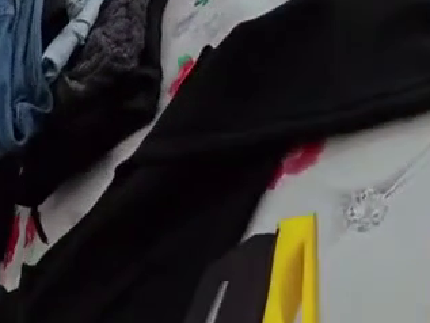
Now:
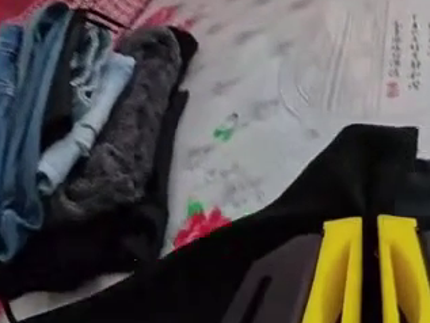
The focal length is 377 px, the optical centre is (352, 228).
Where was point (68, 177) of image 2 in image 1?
[70, 61]
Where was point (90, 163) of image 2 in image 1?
[87, 46]
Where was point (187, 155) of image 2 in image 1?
[174, 28]
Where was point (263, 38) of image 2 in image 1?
out of view
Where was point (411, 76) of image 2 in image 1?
out of view
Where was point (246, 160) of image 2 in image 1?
[223, 8]
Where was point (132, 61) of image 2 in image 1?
out of view
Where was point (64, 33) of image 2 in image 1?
out of view
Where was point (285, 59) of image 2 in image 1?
out of view
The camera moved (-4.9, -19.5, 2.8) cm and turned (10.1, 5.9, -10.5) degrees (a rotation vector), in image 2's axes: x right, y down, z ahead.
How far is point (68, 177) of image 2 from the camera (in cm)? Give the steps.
Same point in image 1: (70, 61)
Lens distortion: too large to triangulate
Estimated depth ≈ 45.4 cm
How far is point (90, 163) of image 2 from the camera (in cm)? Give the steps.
Same point in image 1: (87, 46)
Lens distortion: too large to triangulate
Estimated depth ≈ 46.7 cm
